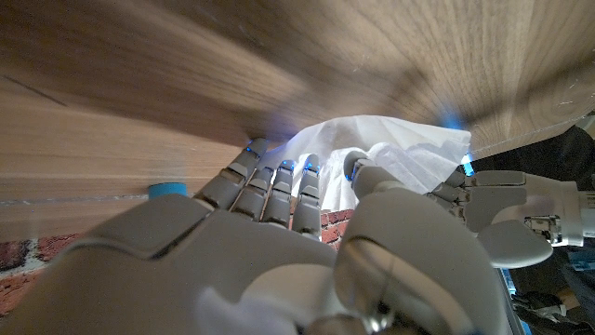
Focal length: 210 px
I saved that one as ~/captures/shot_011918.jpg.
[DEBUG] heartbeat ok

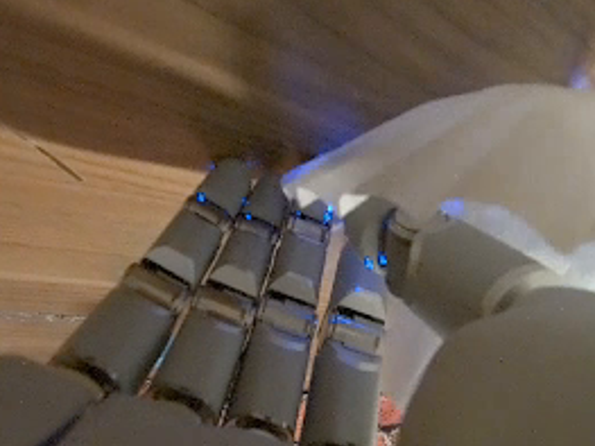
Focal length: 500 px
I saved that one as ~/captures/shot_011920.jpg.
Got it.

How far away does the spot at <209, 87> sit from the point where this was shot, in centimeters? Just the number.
12.9
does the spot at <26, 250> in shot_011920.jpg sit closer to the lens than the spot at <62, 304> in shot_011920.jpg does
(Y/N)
Y.
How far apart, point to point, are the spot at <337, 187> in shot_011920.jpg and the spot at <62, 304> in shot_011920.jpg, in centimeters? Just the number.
18.1
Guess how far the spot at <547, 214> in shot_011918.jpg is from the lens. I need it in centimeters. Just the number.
23.4
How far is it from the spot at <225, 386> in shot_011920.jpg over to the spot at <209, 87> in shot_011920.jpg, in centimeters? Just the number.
6.7
